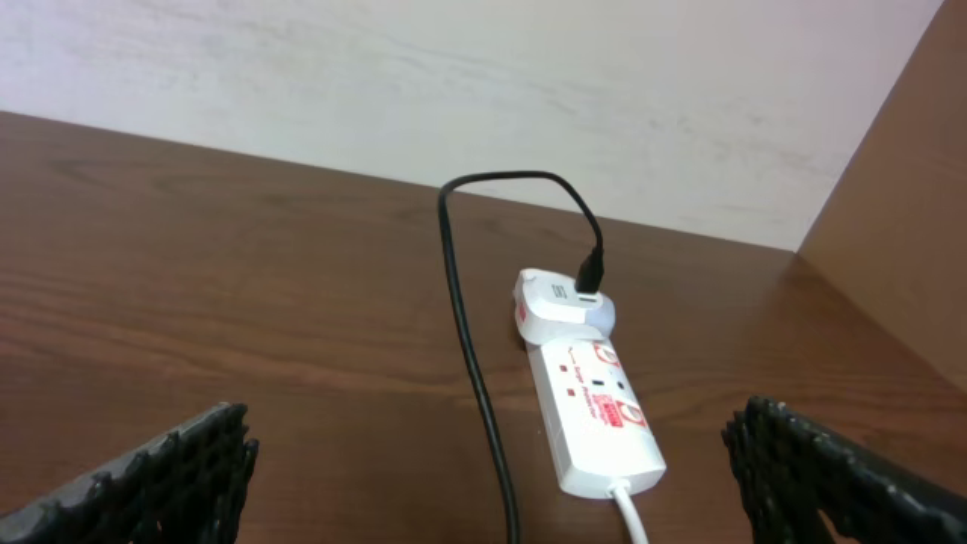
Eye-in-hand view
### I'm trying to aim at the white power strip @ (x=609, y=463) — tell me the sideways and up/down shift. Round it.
Right: 7 centimeters; down: 15 centimeters.

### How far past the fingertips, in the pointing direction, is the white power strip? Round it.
Around 14 centimeters.

